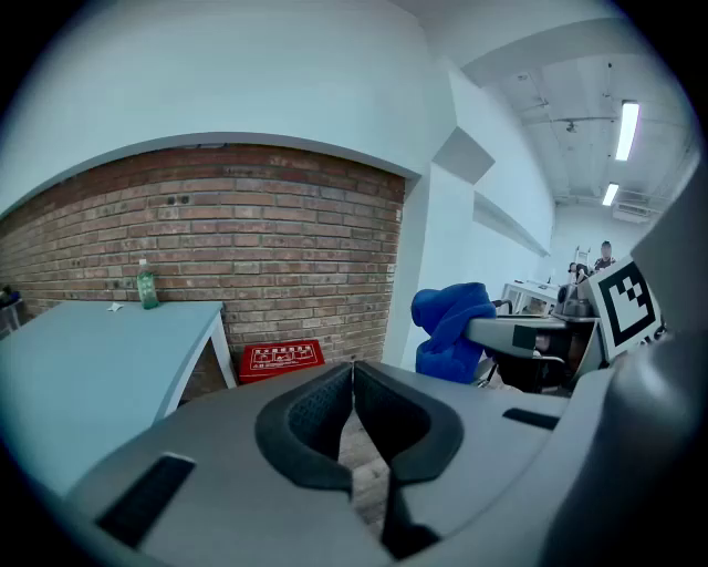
Question: Give the depth of the spot at <487, 218> relative to the camera. Use centimetres. A rough figure will do.
Answer: approximately 131 centimetres

Question: Give the depth of the spot at <492, 192> relative to the camera. Use centimetres. A rough figure will do.
Answer: approximately 102 centimetres

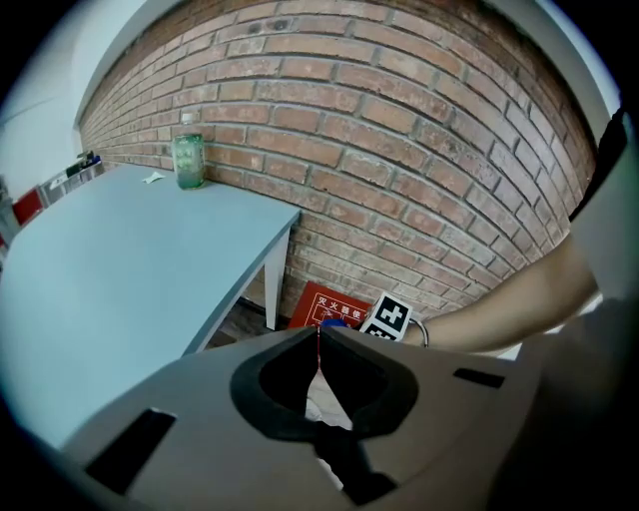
Question: Give the depth of the spot at <294, 164> relative to the camera. Use centimetres. A rough figure will do.
Answer: approximately 33 centimetres

Question: Give the depth of the spot at <348, 266> relative to the camera. Use centimetres. A rough figure will do.
Answer: approximately 48 centimetres

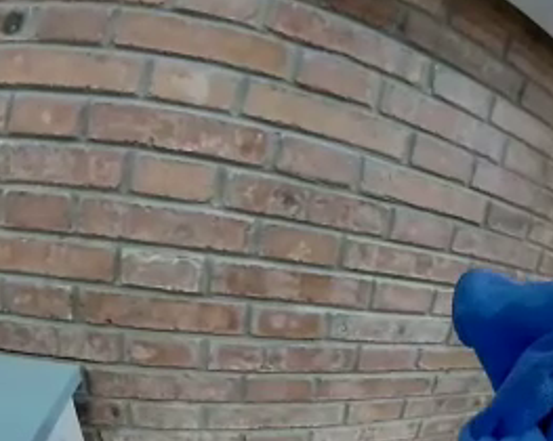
Question: Give the depth of the spot at <173, 204> relative to the camera. Use centimetres. A rough figure will do.
Answer: approximately 46 centimetres

Question: Give the depth of the spot at <347, 223> relative to the camera. Use centimetres. A rough figure will do.
Answer: approximately 48 centimetres

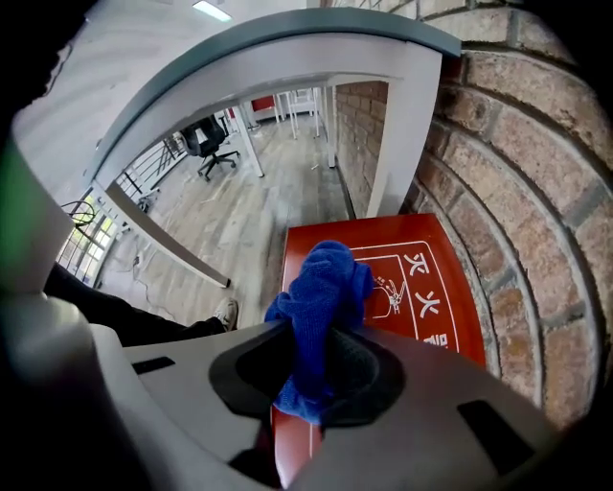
Question: Give the depth of the fire extinguisher box near <407, 277> relative to the camera. Use centimetres. A rough figure will do.
Answer: approximately 12 centimetres

Question: Give the depth of the cloth near <322, 289> relative to the camera. Use centimetres. A rough figure will do.
Answer: approximately 10 centimetres

